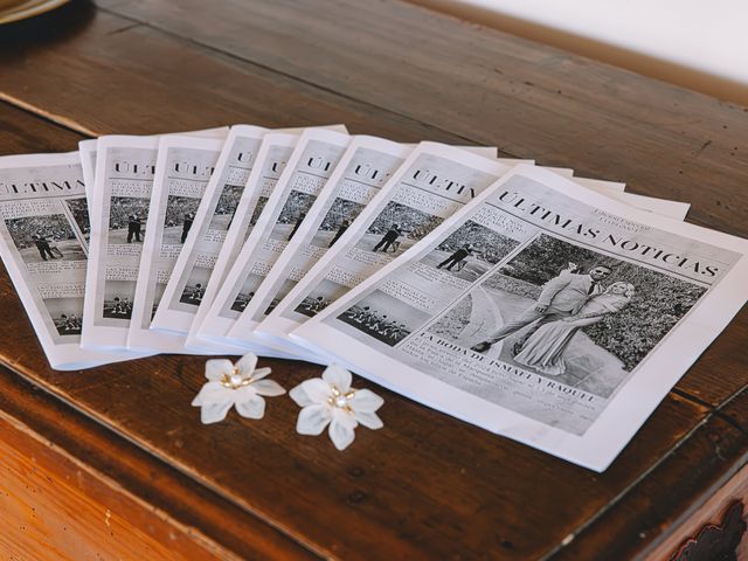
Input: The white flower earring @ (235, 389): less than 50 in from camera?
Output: Yes
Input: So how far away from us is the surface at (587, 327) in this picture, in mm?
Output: Approximately 835 mm
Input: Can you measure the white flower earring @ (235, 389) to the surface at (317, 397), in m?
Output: Approximately 0.05 m
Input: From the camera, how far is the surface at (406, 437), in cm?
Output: Approximately 77 cm
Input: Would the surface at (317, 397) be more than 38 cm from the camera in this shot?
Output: Yes
